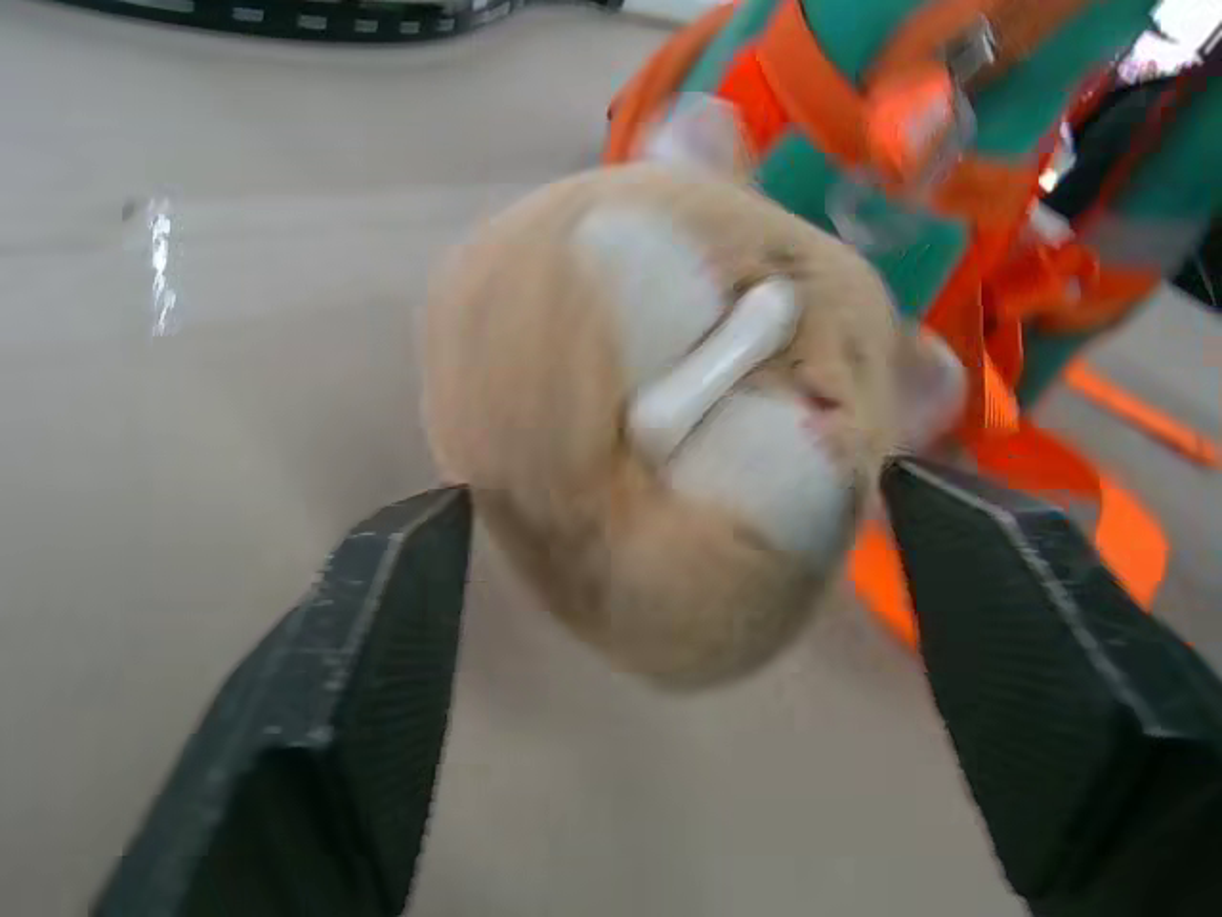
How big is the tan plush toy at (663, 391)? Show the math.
Actual size ~ 6.5 cm
Endpoints: (493, 221), (839, 567)
Apparent size = sqrt((839 - 493)**2 + (567 - 221)**2) = 489 px
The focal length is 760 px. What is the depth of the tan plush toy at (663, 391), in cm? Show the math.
Distance from the camera = focal length * actual size / apparent size = 760 * 6.5 / 489 = 10.1 cm
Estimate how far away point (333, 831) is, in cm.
6.1
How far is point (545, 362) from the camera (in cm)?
9.7
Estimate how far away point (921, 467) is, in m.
0.100
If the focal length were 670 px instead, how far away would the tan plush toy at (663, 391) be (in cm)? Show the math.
Distance from the camera = focal length * actual size / apparent size = 670 * 6.5 / 489 = 8.9 cm
